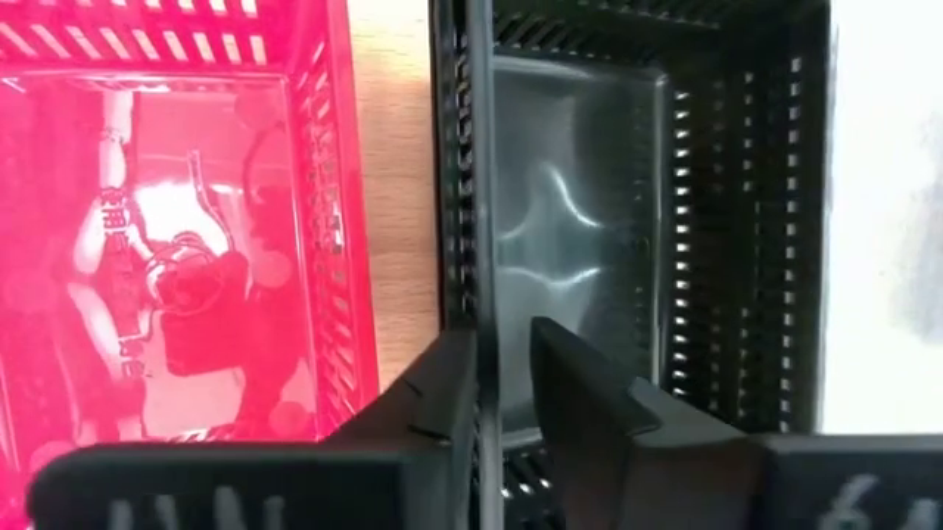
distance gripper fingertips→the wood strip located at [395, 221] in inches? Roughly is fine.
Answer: It measures 3 in.
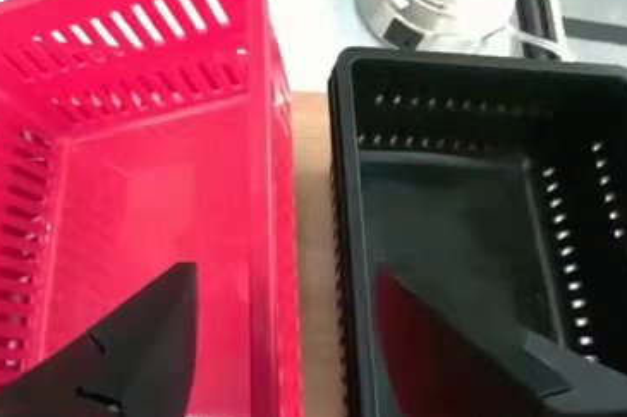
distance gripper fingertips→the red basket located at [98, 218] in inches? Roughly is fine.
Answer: It measures 5 in.
